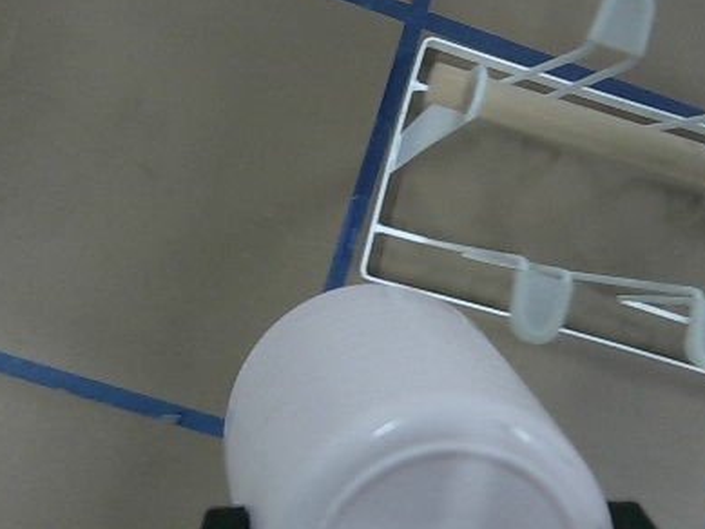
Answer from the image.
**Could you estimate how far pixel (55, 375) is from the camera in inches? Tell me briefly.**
Close to 16.8 inches.

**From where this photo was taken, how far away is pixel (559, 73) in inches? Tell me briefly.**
Depth: 17.8 inches.

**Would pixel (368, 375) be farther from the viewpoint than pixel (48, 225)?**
Nope.

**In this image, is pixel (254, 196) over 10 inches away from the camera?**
Yep.

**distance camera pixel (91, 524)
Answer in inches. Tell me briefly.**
It's roughly 16.9 inches from the lens.

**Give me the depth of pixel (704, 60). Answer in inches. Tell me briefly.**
Roughly 18.2 inches.

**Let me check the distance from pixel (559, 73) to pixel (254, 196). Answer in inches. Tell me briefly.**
They're about 7.0 inches apart.

